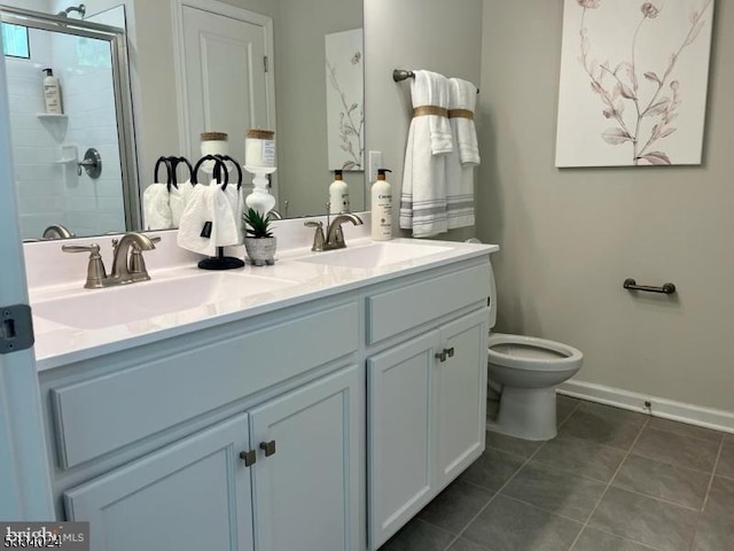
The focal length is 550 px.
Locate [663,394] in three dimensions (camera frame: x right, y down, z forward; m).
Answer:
(1.42, 0.57, 2.63)

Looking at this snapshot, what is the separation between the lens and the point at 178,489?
1.01m

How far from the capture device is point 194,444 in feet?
3.39

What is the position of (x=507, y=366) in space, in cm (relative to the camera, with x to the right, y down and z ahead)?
(60, 39, 235)

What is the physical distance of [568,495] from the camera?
2002 mm

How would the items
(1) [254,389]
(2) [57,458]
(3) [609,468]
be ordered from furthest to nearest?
(3) [609,468]
(1) [254,389]
(2) [57,458]

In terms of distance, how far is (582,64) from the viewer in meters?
2.58

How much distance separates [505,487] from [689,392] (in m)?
1.13

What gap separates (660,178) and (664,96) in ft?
1.15

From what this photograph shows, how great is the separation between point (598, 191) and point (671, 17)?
78cm

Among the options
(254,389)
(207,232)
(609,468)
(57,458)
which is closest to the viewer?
(57,458)

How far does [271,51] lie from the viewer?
6.16ft

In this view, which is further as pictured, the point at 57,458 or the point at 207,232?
the point at 207,232

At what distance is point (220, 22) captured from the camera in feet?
5.58

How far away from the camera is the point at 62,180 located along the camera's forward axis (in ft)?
4.43

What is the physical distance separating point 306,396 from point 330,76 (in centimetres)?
133

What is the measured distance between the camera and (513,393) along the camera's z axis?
2467mm

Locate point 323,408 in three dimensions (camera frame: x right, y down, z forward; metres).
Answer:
(-0.10, 0.32, 1.34)

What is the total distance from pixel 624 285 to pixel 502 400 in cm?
81

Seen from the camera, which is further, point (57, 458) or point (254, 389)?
point (254, 389)

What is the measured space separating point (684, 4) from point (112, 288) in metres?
2.47

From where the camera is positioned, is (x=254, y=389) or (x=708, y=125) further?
(x=708, y=125)

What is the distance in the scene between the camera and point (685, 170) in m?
2.43
